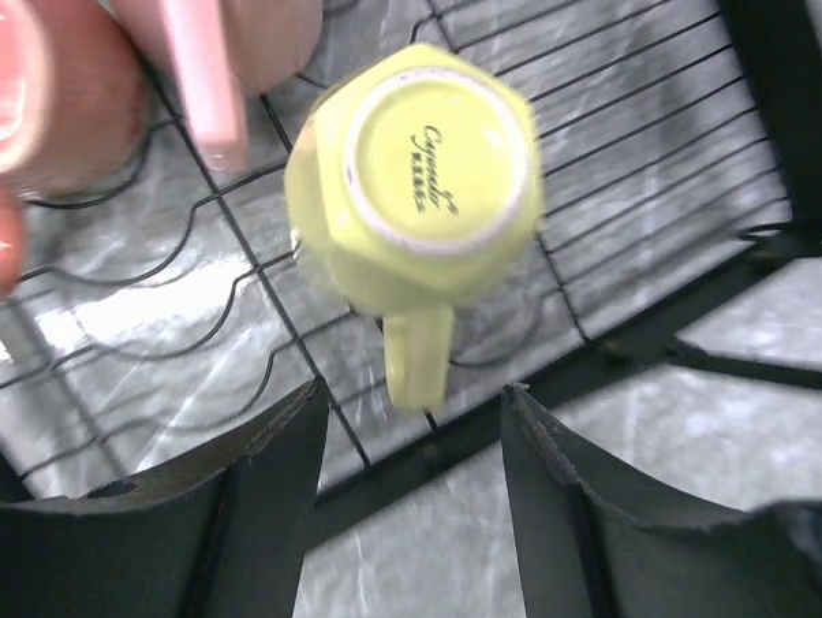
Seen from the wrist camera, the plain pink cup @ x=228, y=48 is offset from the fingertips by 2.3in to the left.
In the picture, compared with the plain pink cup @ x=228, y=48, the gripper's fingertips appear lower.
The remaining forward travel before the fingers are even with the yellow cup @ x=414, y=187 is 1.2in.
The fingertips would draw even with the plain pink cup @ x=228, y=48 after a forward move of 3.5in.
